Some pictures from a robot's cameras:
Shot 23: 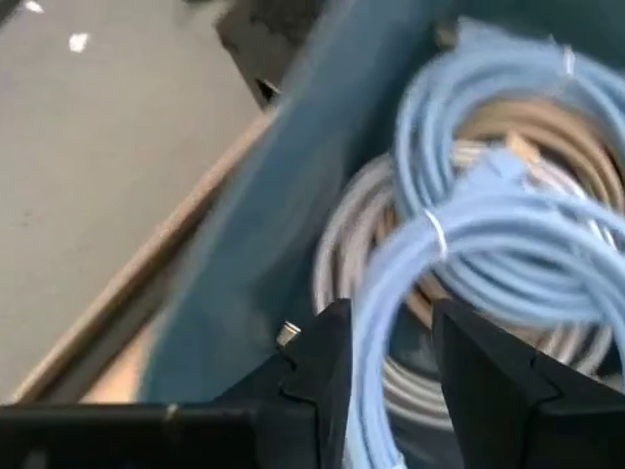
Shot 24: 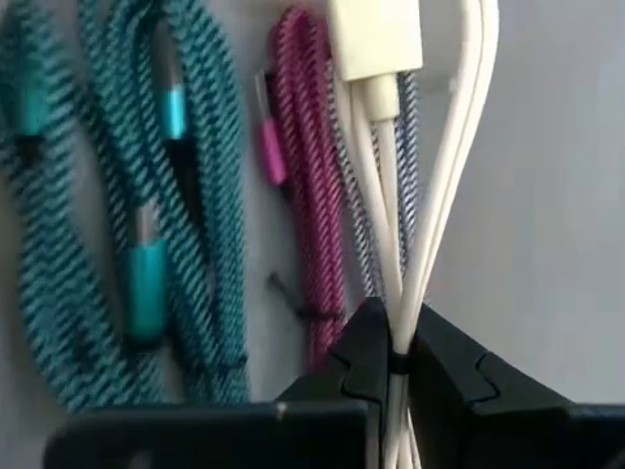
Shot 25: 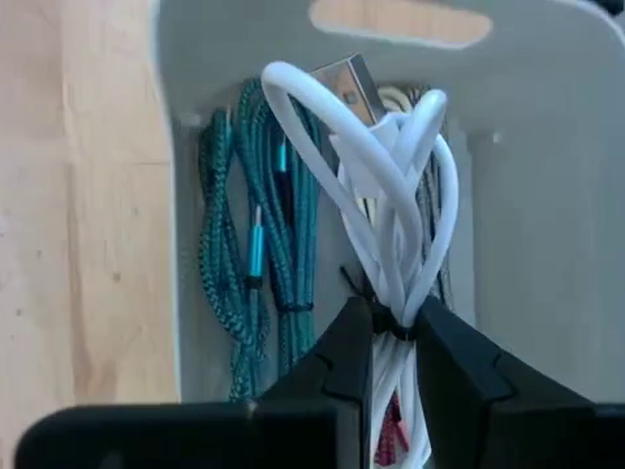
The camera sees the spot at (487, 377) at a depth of 2.5 inches.
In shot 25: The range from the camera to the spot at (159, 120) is 6.6 inches.
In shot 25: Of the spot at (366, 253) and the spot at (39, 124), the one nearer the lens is the spot at (366, 253).
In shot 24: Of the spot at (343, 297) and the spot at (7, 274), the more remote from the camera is the spot at (343, 297).
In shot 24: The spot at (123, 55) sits 3.6 inches from the camera.
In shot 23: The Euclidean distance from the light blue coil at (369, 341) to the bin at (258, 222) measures 2.1 inches.
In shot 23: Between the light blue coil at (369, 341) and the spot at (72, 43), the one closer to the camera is the light blue coil at (369, 341).
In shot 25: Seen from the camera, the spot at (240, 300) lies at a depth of 6.2 inches.
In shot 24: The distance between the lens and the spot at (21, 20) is 3.4 inches.
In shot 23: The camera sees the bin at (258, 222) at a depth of 5.4 inches.
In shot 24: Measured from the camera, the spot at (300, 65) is 4.5 inches away.
